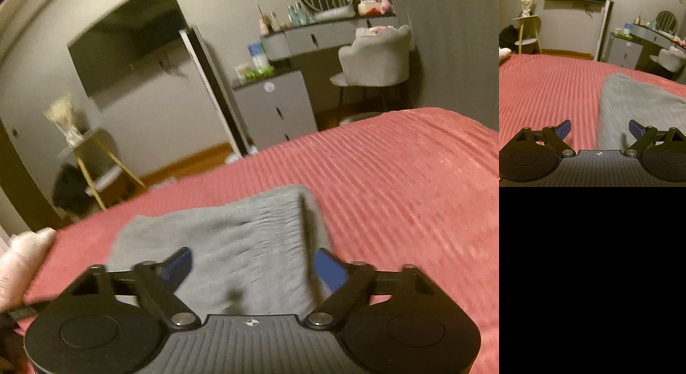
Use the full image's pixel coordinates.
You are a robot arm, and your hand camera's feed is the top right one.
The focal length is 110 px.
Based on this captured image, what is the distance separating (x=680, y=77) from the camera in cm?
119.5

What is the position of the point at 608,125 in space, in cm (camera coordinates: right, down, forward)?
(2.8, 6.0, 19.6)

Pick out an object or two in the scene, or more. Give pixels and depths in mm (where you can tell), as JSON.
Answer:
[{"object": "round mirror", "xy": [666, 21]}, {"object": "pale chair", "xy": [671, 59], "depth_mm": 995}, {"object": "gold-legged side table", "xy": [525, 42], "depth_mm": 1235}, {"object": "pink ribbed bedspread", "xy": [544, 89], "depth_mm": 286}]

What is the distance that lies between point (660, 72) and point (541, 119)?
1.742 meters

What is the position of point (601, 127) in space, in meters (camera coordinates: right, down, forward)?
(0.016, 0.064, 0.198)

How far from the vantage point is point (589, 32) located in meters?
1.436

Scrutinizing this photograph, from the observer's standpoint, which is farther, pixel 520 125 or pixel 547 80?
pixel 547 80

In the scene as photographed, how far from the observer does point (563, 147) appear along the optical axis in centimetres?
6.7

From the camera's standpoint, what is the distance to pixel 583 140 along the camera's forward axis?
198 mm

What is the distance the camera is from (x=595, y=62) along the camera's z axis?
1.533ft

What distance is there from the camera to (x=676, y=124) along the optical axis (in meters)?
0.201

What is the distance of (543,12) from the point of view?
3.893 ft

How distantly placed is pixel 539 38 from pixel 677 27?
90.28 inches

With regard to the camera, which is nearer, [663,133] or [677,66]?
[663,133]

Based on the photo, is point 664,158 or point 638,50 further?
point 638,50

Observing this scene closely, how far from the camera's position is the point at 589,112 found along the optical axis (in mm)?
256

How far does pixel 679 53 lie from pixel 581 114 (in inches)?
52.26

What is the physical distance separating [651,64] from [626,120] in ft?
4.842
